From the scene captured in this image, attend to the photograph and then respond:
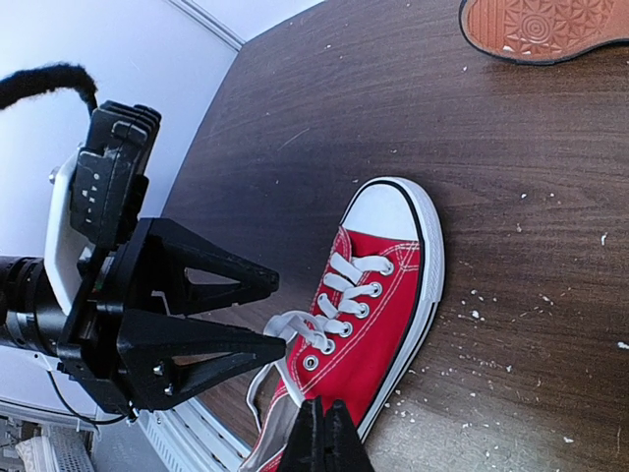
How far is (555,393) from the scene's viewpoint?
14.9 centimetres

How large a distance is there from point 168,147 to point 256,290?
0.63 metres

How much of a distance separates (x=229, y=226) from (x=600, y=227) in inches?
16.25

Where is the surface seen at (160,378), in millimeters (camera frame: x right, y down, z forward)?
(-74, 68, 134)

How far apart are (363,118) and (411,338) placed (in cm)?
23.8

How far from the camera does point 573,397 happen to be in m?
0.14

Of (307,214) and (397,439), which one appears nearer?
(397,439)

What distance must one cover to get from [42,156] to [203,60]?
17.74 inches

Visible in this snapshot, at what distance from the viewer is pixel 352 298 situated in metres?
0.21

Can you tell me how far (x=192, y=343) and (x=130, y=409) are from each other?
64 millimetres

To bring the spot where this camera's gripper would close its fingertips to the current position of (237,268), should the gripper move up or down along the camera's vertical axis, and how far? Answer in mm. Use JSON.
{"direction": "up", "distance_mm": 35}

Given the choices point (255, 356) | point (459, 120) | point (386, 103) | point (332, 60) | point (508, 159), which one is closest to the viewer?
point (255, 356)

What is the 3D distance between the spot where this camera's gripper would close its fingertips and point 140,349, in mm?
79

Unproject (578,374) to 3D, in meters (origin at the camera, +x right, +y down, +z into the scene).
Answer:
(0.154, 0.084, 0.145)

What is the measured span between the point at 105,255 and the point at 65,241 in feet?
0.12

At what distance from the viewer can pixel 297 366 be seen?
0.20 meters

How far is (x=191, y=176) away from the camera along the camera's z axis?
0.60m

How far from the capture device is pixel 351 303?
210mm

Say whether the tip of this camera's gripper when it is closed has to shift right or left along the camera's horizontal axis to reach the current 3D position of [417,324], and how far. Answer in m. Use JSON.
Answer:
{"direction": "right", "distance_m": 0.062}

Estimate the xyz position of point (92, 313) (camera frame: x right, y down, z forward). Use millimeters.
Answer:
(-103, 36, 125)

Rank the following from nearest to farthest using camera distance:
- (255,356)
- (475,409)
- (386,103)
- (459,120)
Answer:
(255,356) < (475,409) < (459,120) < (386,103)

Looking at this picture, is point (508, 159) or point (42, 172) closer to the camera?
point (508, 159)

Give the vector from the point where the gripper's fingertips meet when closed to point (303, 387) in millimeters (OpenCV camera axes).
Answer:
(-12, 41, 101)

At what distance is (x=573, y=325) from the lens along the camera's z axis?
6.20 inches

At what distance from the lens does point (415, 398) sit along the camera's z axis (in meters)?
0.21

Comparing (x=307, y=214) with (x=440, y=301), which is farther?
(x=307, y=214)

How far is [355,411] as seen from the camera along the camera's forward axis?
0.646 feet
